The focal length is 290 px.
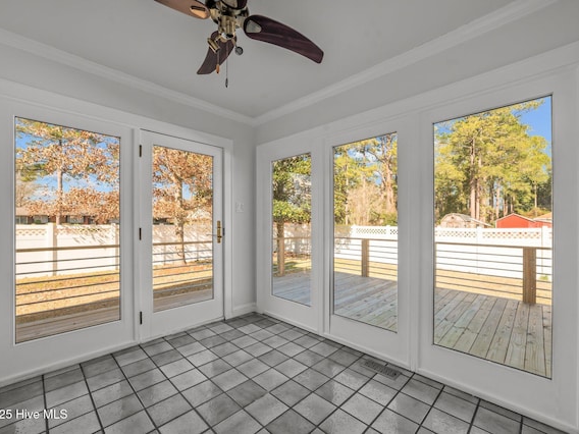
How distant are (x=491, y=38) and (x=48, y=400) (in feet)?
12.8

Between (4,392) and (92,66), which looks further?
(92,66)

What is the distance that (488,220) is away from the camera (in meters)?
1.96

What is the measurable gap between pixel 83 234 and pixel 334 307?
244 centimetres

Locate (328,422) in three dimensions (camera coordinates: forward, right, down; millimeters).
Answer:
(1726, 243, 1250)

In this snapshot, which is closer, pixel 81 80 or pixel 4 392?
pixel 4 392

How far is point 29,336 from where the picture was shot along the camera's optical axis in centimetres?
235

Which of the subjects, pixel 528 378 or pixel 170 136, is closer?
pixel 528 378

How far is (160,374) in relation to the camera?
2305mm

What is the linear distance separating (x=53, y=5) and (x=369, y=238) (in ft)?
9.38

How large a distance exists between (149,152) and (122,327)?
172cm

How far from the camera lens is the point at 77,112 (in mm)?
2525

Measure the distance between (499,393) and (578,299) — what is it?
31.5 inches

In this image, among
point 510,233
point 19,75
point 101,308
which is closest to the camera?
point 510,233

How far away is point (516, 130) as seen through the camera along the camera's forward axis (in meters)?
1.83

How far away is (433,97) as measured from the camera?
7.11ft

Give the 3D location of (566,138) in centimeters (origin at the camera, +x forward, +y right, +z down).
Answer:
(162, 164, -47)

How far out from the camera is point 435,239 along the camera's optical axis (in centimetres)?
219

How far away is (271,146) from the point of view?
356cm

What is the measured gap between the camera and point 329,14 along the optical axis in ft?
6.28

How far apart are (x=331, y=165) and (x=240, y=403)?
2.19 m

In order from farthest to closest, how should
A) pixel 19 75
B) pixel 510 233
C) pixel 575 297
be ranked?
pixel 19 75 → pixel 510 233 → pixel 575 297

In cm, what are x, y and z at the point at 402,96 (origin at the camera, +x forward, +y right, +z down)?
(238, 96, -102)
